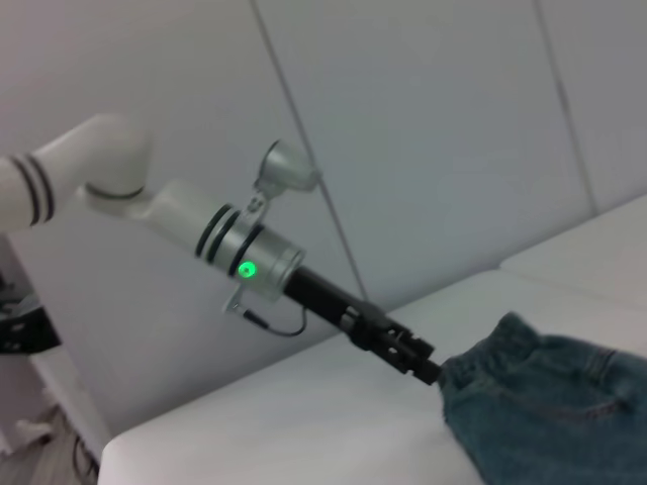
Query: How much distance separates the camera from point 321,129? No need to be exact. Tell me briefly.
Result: It's about 83 cm away.
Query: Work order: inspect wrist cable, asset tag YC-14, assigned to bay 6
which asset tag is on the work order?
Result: YC-14
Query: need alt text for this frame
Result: A pale robot arm with a slim black gripper reaches towards a blue denim garment on a white surface.
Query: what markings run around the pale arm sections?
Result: Dark bands circle the pale arm sections.
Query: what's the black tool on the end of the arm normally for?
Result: gripping and picking things up
